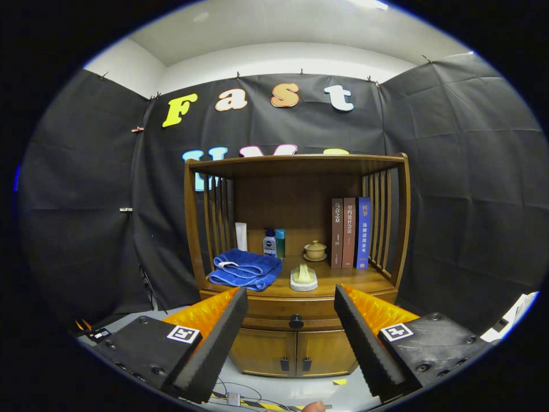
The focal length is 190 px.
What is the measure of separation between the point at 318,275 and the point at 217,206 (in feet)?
1.433

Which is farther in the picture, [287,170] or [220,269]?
[287,170]

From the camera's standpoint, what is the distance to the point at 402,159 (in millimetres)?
373

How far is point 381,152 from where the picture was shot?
1.134 metres

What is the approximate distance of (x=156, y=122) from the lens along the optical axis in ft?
3.891

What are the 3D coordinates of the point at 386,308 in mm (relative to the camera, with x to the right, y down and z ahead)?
(67, 71, 82)

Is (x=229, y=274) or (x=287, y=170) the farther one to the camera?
(x=287, y=170)

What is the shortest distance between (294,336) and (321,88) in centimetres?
173.2

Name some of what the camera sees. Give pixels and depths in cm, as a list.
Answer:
- countertop (338, 280): 49.1 cm
- folded blue towel (246, 269): 50.3 cm
- tan lidded ceramic cup (315, 249): 65.5 cm
- scrub brush (303, 278): 45.4 cm

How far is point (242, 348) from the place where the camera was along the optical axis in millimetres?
452

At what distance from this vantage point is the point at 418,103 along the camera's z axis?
787mm

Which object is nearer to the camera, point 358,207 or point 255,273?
point 255,273

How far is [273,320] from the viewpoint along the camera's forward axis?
0.422 m

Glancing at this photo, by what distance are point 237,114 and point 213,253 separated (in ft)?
3.673

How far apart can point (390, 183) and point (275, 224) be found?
480 mm

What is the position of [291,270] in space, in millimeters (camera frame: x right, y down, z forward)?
(52, 235, 558)

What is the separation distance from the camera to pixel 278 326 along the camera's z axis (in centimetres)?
41.8

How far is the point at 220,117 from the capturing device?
1.190m
